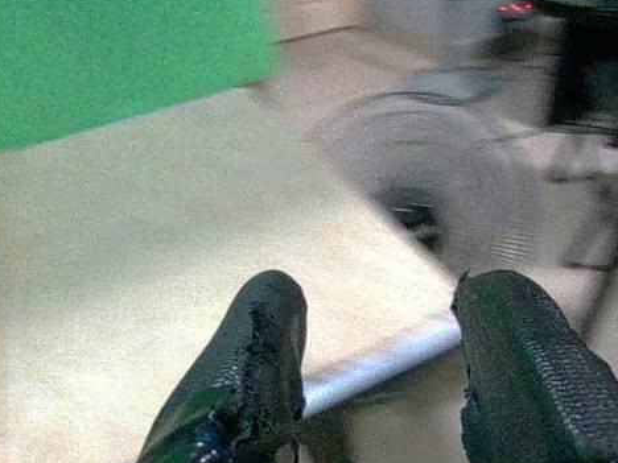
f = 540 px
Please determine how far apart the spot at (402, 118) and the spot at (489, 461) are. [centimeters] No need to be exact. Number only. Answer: 90
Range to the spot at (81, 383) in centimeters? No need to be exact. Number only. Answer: 27
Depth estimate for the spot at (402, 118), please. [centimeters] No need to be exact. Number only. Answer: 94
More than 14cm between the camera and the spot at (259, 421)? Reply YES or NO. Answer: NO
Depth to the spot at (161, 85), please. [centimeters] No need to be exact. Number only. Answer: 56
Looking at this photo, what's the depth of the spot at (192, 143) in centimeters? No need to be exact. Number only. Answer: 49
